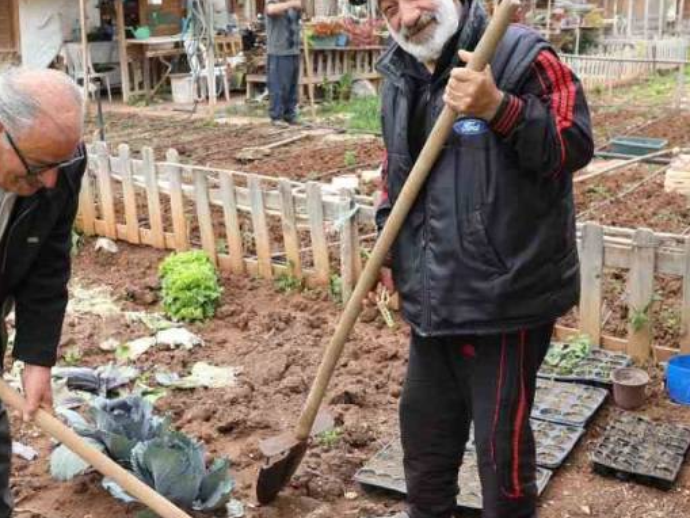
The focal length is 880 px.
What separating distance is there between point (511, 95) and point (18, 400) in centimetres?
163

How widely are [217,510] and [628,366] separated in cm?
209

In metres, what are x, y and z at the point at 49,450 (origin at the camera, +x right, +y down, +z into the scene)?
(-1.26, 0.81, 3.69)

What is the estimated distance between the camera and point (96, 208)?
642 centimetres

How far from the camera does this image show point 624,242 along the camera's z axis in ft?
14.1

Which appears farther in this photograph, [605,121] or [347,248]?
[605,121]

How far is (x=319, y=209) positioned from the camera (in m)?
5.11

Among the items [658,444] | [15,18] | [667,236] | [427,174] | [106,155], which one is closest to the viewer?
[427,174]

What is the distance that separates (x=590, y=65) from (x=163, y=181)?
12615 millimetres

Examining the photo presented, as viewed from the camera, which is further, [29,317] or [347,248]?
[347,248]

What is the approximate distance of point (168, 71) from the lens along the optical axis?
54.3 feet

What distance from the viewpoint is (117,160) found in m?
6.08

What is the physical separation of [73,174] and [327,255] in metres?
2.91

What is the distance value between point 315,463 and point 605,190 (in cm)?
542

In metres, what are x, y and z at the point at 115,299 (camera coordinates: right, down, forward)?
(-1.44, 0.25, 5.44)

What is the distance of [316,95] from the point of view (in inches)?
625

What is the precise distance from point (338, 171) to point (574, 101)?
267 inches

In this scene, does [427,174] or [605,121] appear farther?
[605,121]

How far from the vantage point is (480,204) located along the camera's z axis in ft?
7.91

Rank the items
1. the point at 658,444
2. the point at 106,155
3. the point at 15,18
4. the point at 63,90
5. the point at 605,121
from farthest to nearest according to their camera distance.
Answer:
1. the point at 15,18
2. the point at 605,121
3. the point at 106,155
4. the point at 658,444
5. the point at 63,90

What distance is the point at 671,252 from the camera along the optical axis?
13.7 ft

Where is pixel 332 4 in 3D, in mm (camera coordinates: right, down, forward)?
(-363, -6959, 23850)

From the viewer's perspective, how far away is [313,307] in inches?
204
